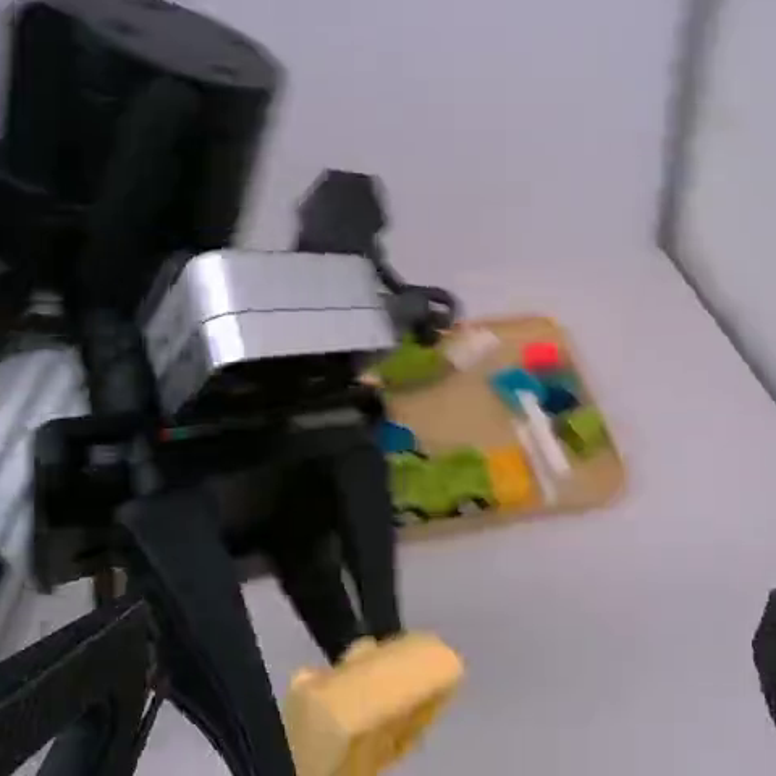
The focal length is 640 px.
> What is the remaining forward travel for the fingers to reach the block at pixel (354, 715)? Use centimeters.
1.7 centimeters
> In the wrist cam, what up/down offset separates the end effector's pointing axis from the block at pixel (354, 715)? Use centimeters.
Down 4.2 centimeters
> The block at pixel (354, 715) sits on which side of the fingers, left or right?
Left
